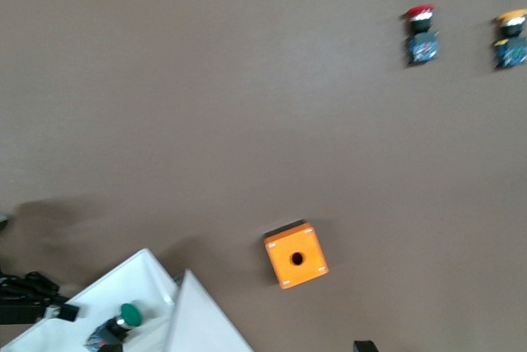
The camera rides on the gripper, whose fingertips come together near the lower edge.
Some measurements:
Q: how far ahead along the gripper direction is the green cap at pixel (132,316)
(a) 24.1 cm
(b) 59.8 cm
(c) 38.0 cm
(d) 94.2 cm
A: c
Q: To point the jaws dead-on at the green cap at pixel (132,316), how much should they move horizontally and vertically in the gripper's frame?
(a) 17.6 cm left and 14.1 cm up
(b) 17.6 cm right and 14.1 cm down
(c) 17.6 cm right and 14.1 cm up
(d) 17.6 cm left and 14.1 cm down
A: d
